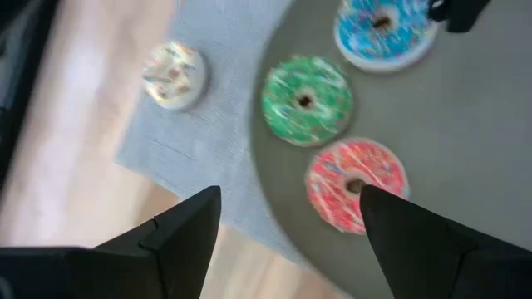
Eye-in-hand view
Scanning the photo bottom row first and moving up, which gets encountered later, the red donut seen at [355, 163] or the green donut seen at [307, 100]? The green donut
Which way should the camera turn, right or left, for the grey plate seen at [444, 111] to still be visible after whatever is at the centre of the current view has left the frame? Right
